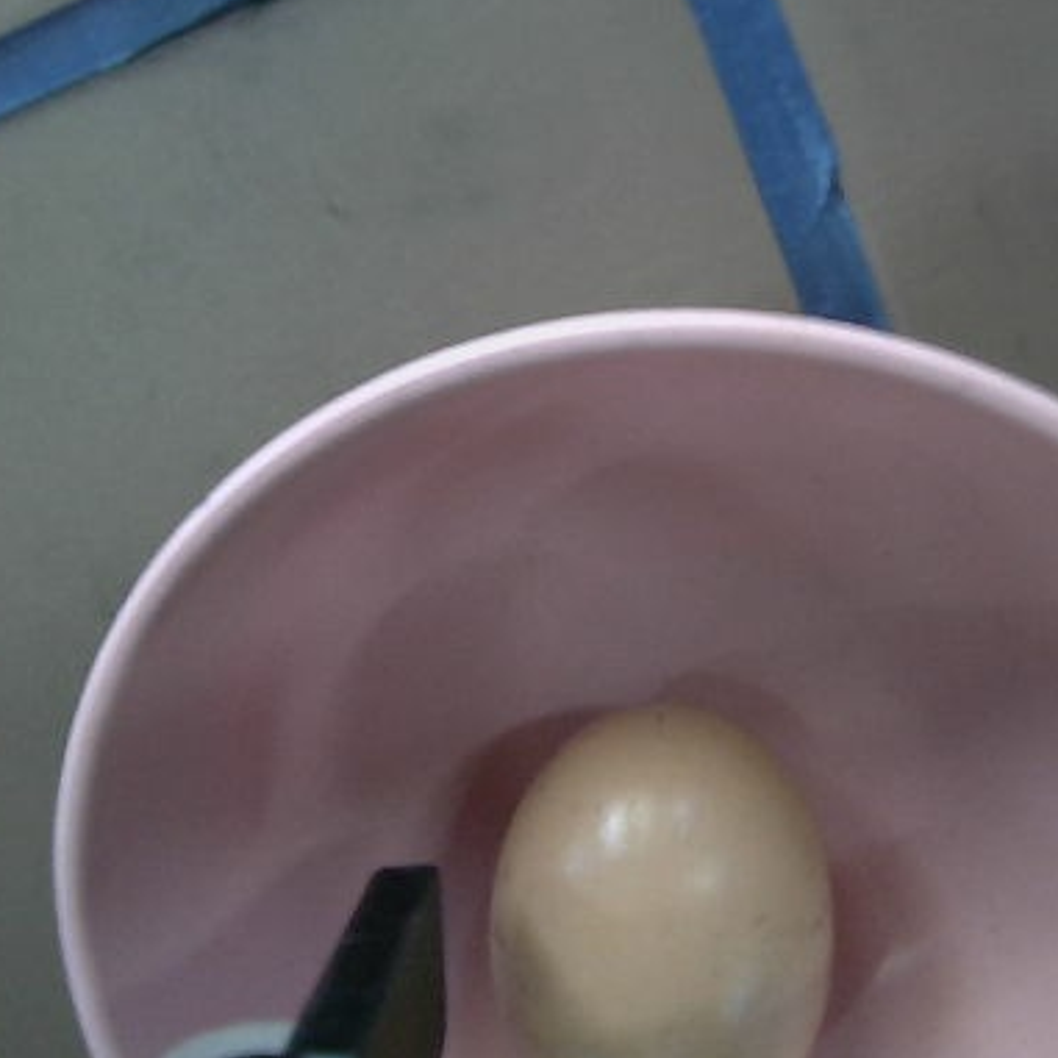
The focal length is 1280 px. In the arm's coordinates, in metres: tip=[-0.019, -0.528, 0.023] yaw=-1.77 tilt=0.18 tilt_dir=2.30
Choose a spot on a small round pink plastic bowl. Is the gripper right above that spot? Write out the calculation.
Small round pink plastic bowl: at (1026, 673)
Going straight down, the gripper lands at: (779, 909)
Error right in the image ≈ 0.030 m
Error up in the image ≈ 0.028 m
Image right, in the arm's axes = (cos(yaw), sin(yaw)) = (cos(-1.77), sin(-1.77)) = (-0.198, -0.980)
Image up, in the arm's axes = (-sin(yaw), cos(yaw)) = (0.980, -0.198)
Move = error right · image right + error up · image up = 0.030 · (-0.198, -0.980) + 0.028 · (0.980, -0.198) = (0.021, -0.035) m
Goal = tip + move = (-0.019, -0.528) + (0.021, -0.035) = (0.002, -0.563) m
Length of the move = √(0.021² + (-0.035)²) = 0.041 m
Lined up (within 0.02 m)? 0.041 ≥ 0.02, so no
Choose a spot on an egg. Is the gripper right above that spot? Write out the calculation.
Egg: at (662, 895)
Going straight down, the gripper lands at: (779, 909)
Error right in the image ≈ -0.014 m
Error up in the image ≈ 0.008 m
Image right, in the arm's axes = (cos(yaw), sin(yaw)) = (cos(-1.77), sin(-1.77)) = (-0.198, -0.980)
Image up, in the arm's axes = (-sin(yaw), cos(yaw)) = (0.980, -0.198)
Move = error right · image right + error up · image up = -0.014 · (-0.198, -0.980) + 0.008 · (0.980, -0.198) = (0.011, 0.012) m
Goal = tip + move = (-0.019, -0.528) + (0.011, 0.012) = (-0.008, -0.516) m
Length of the move = √(0.011² + 0.012²) = 0.016 m
Lined up (within 0.02 m)? 0.016 < 0.02, so yes
